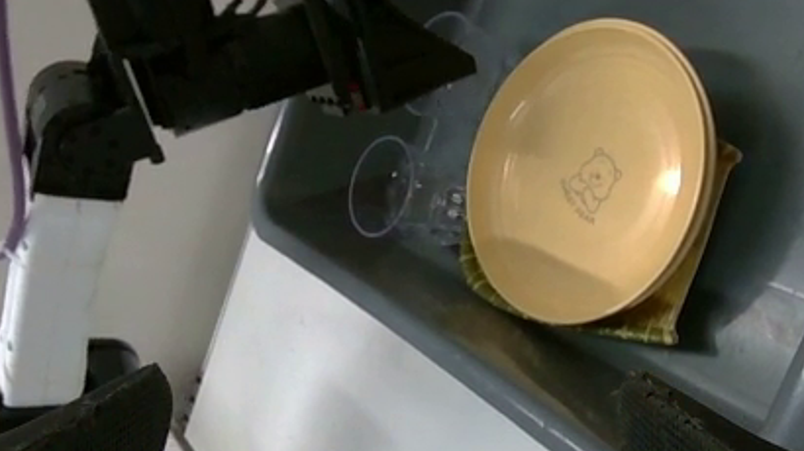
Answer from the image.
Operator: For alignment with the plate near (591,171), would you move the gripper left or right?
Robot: right
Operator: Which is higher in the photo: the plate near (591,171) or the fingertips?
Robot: the plate near (591,171)
